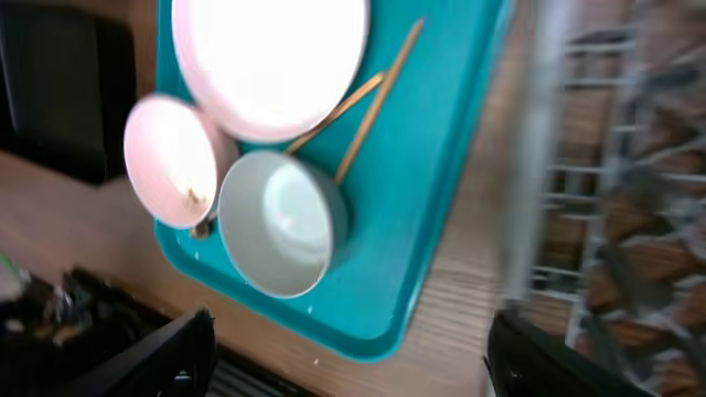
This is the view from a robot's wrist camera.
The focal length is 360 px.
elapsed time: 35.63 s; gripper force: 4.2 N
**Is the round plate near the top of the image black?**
No, it is pale pink.

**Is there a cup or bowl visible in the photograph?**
Yes, a cup or bowl is visible in the photograph.

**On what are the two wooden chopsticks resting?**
The chopsticks are resting on the teal tray.

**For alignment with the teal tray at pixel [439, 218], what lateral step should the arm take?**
Right 6.7 centimeters.

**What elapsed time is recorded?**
The recorded elapsed time is 35.63 s.

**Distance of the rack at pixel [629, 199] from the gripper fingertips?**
Around 22.7 centimeters.

